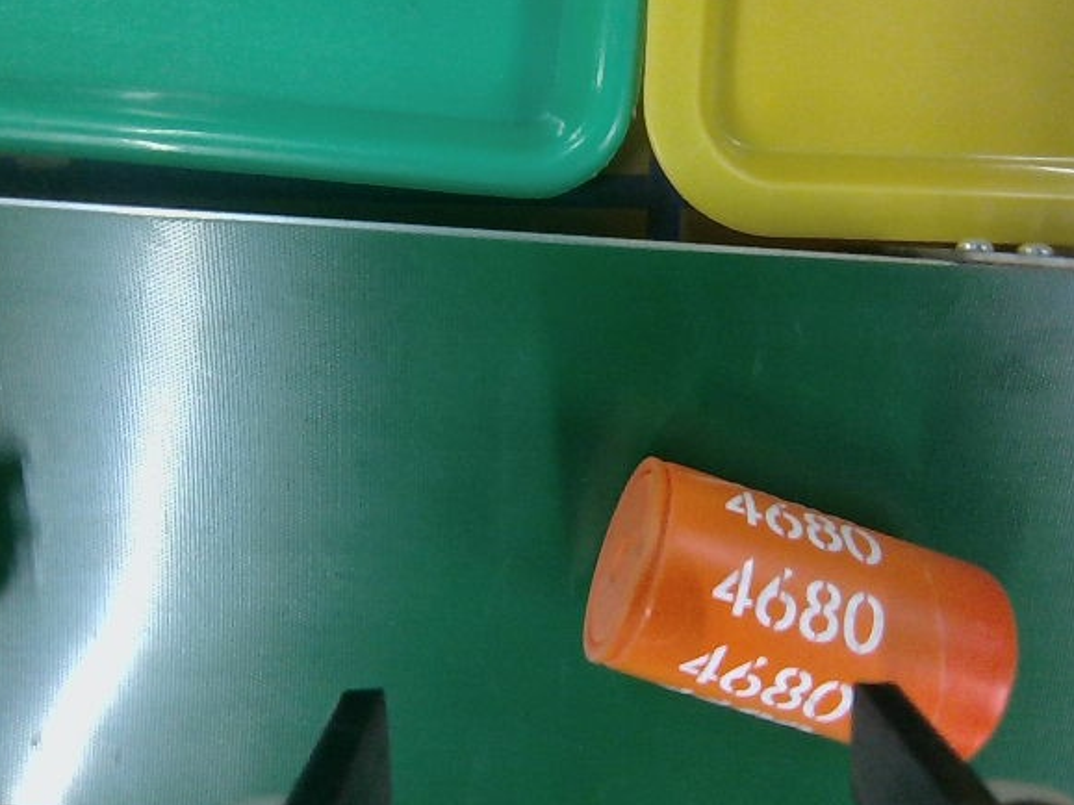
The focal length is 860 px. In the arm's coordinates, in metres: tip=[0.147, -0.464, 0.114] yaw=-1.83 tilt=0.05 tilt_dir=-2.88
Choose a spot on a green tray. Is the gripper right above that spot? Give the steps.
Green tray: pixel (483, 75)
Where the gripper would land: (606, 672)
Offset right in the image ≈ -0.026 m
Offset up in the image ≈ 0.138 m
Image right, in the arm's axes = (cos(yaw), sin(yaw)) = (cos(-1.83), sin(-1.83)) = (-0.256, -0.967)
Image up, in the arm's axes = (-sin(yaw), cos(yaw)) = (0.967, -0.256)
Move = offset right * image right + offset up * image up = -0.026 * (-0.256, -0.967) + 0.138 * (0.967, -0.256) = (0.140, -0.010) m
Goal = tip + move = (0.147, -0.464) + (0.140, -0.010) = (0.287, -0.474) m
Distance to move = sqrt(0.140^2 + (-0.010)^2) = 0.140 m
Lined up (within 0.02 m)? 0.140 >= 0.02, so no
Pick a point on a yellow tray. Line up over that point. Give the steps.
Yellow tray: pixel (878, 99)
Where the gripper would land: (606, 672)
Offset right in the image ≈ 0.088 m
Offset up in the image ≈ 0.129 m
Image right, in the arm's axes = (cos(yaw), sin(yaw)) = (cos(-1.83), sin(-1.83)) = (-0.256, -0.967)
Image up, in the arm's axes = (-sin(yaw), cos(yaw)) = (0.967, -0.256)
Move = offset right * image right + offset up * image up = 0.088 * (-0.256, -0.967) + 0.129 * (0.967, -0.256) = (0.102, -0.118) m
Goal = tip + move = (0.147, -0.464) + (0.102, -0.118) = (0.249, -0.582) m
Distance to move = sqrt(0.102^2 + (-0.118)^2) = 0.156 m
Lined up already (within 0.02 m)? 0.156 >= 0.02, so no
